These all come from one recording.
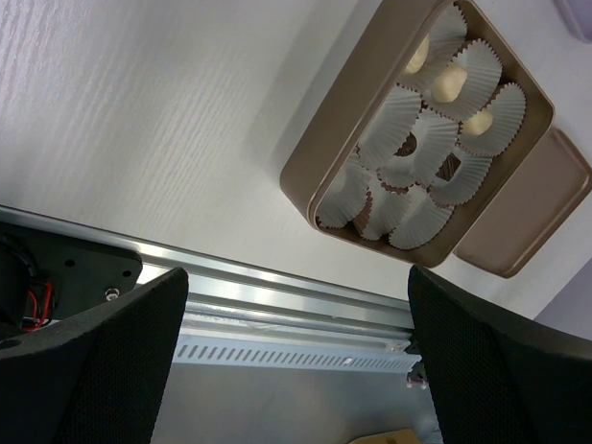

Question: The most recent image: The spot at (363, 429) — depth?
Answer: About 66.7 cm from the camera.

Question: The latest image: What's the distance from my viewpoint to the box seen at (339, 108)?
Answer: That's 27.3 cm.

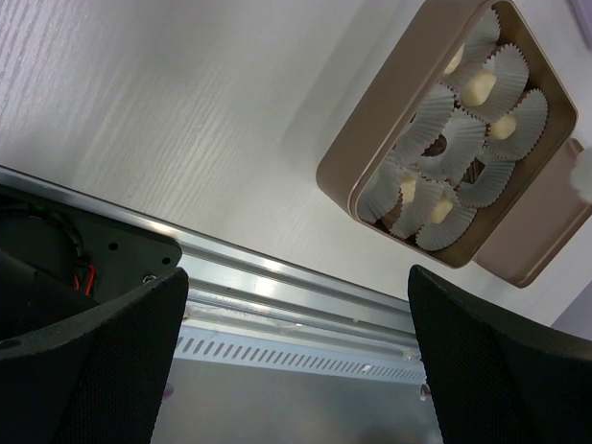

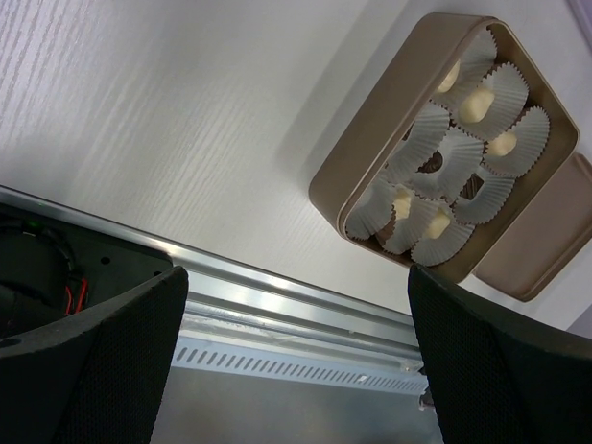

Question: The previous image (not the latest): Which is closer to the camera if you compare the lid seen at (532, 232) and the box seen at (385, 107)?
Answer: That's the box.

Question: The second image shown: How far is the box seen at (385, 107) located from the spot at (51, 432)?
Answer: Best guess: 26.6 cm.

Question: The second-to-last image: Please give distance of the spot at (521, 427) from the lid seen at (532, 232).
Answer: Around 53.1 cm.

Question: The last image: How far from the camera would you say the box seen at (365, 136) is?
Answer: I'd say 28.4 cm.

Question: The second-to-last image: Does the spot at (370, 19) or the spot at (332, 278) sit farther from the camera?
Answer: The spot at (332, 278) sits farther back.

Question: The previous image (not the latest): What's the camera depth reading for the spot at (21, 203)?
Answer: 22.7 cm, roughly.

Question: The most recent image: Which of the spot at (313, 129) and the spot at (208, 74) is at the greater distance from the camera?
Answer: The spot at (313, 129) is more distant.

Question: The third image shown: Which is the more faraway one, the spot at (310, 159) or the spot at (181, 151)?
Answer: The spot at (310, 159), I'd say.

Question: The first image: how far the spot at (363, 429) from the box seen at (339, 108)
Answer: I'd say 60.7 cm.

